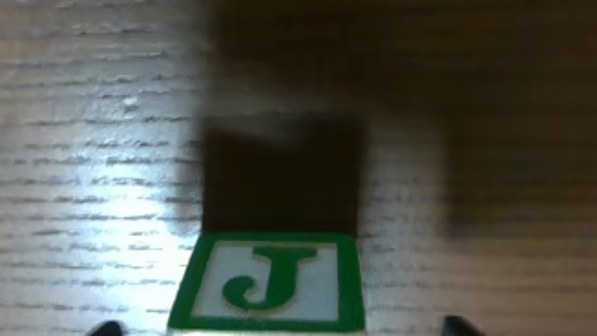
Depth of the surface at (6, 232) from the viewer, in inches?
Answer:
4.5
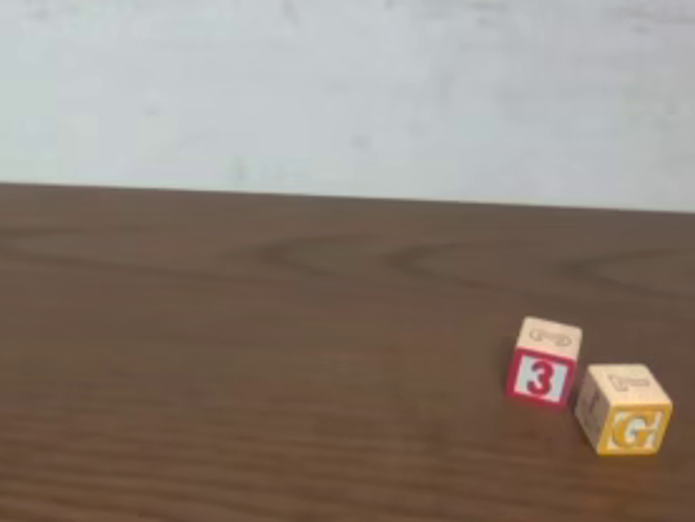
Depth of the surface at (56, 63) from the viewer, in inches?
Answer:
22.4
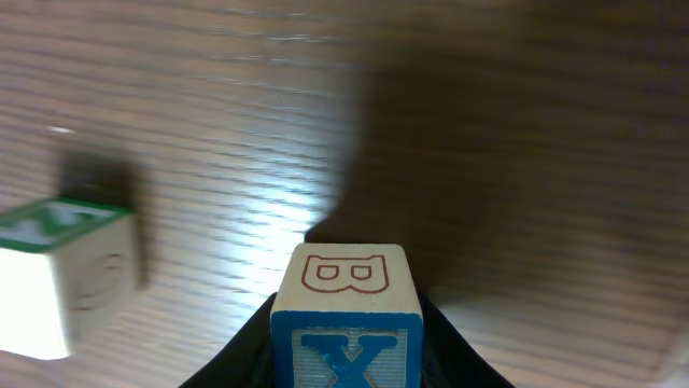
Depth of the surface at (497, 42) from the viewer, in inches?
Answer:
3.0
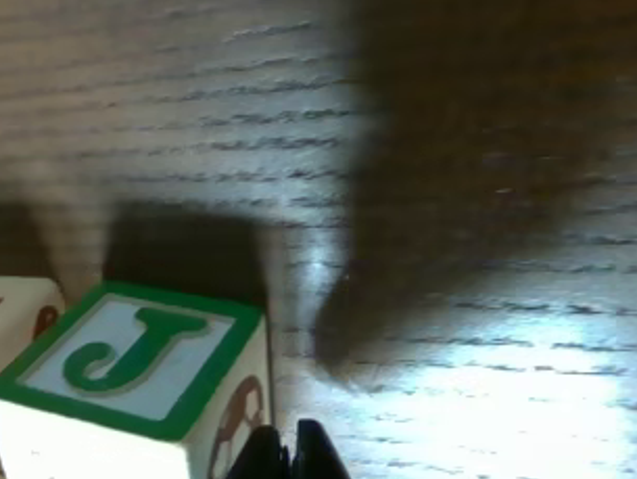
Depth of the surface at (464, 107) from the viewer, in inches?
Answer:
3.2
